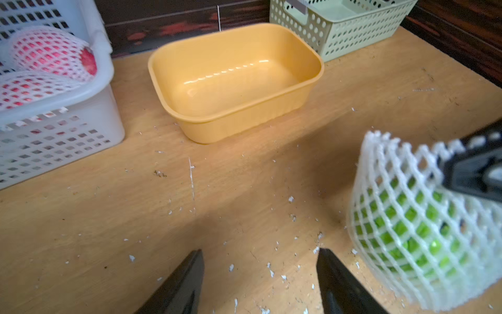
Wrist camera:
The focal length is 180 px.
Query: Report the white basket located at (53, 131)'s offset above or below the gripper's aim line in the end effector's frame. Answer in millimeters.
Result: up: 31 millimeters
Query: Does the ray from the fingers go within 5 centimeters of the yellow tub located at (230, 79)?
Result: no
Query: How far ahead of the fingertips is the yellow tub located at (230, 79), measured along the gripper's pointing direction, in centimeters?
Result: ~29.1 centimeters
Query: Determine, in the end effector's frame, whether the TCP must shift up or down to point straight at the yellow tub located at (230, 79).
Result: up
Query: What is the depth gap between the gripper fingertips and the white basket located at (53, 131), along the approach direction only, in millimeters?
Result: ~108 millimeters
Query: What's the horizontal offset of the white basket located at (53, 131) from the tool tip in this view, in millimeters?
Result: left: 207 millimeters
